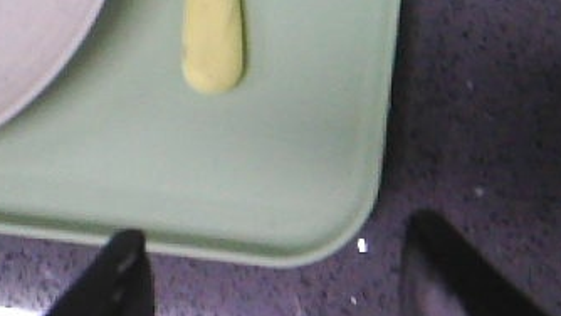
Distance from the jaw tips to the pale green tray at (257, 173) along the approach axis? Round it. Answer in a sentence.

Along where the gripper points, the separation between its tips and the pale green tray at (257, 173) is 7 inches.

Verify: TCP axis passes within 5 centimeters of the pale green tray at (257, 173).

No

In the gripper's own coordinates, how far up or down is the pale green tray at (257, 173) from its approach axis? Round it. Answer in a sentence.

The up/down offset of the pale green tray at (257, 173) from the tool axis, in the tool frame, is 3 inches down.

